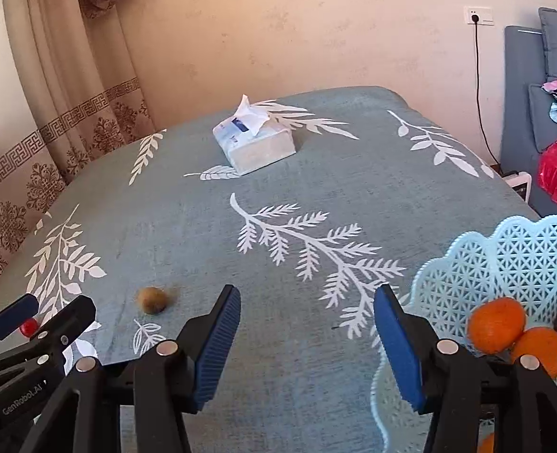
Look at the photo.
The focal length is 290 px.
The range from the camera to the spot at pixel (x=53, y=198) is 22.6 in.
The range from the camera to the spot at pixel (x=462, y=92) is 42.2 in.
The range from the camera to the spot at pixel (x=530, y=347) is 4.3 in.
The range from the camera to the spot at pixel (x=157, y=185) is 17.6 in.
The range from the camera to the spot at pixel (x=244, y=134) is 15.4 in.
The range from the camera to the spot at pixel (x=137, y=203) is 16.5 in.
